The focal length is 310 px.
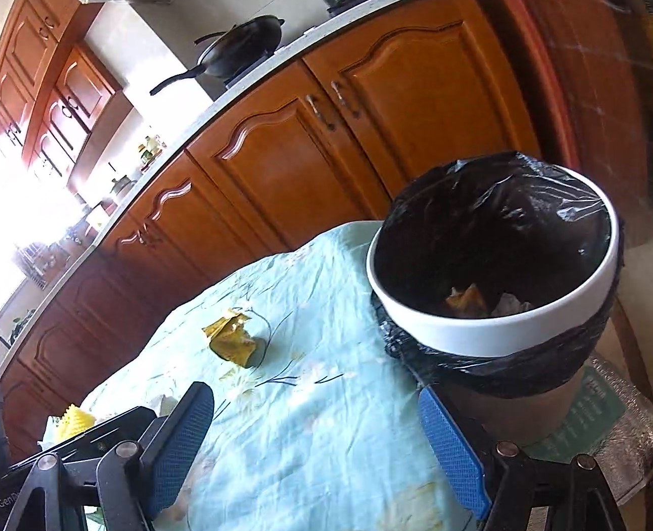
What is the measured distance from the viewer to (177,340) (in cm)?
45.9

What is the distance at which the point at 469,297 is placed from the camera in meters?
0.268

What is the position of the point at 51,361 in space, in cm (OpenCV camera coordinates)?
(-124.1, 38.8, 93.1)

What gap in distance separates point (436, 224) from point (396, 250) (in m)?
0.062

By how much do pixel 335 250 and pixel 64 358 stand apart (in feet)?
4.669

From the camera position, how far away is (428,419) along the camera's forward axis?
0.336ft

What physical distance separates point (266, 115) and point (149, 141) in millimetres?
1050

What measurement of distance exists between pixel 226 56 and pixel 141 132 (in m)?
0.932

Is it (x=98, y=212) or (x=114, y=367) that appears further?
(x=98, y=212)

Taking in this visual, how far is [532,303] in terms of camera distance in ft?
0.963

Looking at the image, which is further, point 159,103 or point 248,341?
point 159,103

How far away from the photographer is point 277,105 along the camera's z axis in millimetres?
725

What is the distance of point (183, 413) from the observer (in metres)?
0.087

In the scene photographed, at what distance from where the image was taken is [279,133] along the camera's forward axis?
0.779 m

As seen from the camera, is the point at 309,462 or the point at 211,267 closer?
the point at 309,462

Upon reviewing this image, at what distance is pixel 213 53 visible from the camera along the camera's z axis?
78.5 centimetres

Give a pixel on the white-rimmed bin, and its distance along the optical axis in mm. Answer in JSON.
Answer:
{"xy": [499, 329], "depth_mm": 138}

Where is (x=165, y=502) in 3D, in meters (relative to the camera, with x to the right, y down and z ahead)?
(-0.045, 0.065, 0.059)
